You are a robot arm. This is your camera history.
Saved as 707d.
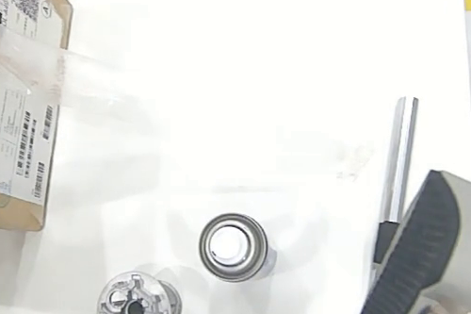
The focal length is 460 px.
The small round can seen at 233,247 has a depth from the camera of 27 cm.
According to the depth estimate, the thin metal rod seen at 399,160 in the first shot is 36 cm from the camera.
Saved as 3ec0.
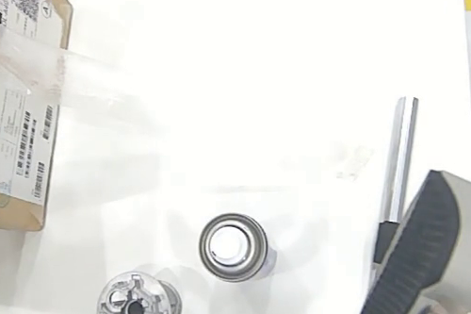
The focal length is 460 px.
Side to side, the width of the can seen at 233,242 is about 4 cm.
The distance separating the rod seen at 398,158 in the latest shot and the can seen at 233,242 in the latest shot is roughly 17 cm.
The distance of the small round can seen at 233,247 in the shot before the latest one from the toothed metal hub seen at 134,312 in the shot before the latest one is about 10 cm.
